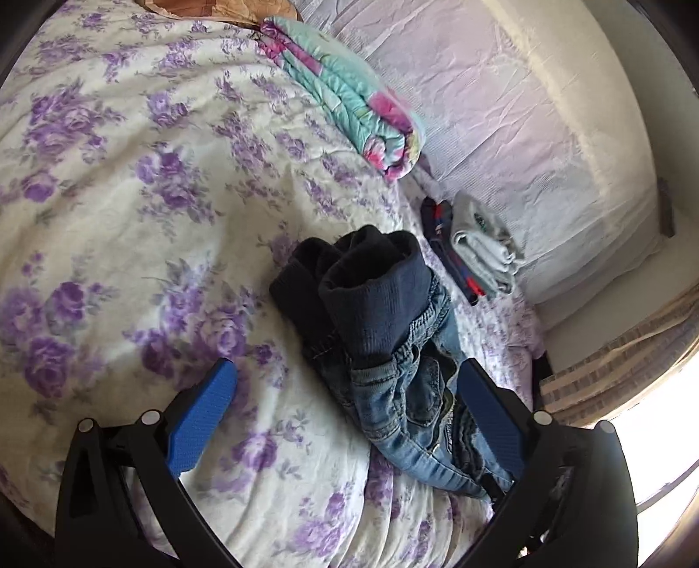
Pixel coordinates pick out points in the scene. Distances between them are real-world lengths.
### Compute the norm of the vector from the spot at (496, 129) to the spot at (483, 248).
481 millimeters

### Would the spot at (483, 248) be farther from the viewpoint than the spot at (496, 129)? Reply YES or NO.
NO

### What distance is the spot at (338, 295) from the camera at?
121 millimeters

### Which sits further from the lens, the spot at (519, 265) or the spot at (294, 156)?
The spot at (519, 265)

